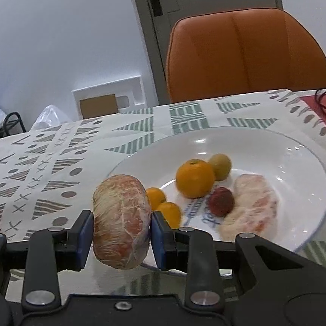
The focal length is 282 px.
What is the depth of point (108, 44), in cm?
165.6
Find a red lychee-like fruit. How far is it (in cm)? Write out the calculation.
Location: (222, 201)
Edges: (214, 216), (227, 188)
Size in pixels = sqrt((227 - 214)^2 + (216 - 188)^2) = 31 px
Real size: about 2.7 cm
Distance = focal length * real size / size in pixels = 282 * 2.7 / 31 = 24.6 cm
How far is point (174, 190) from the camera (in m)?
0.285
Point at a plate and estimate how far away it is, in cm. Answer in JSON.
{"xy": [304, 164], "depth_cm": 22.1}
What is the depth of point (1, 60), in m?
1.793
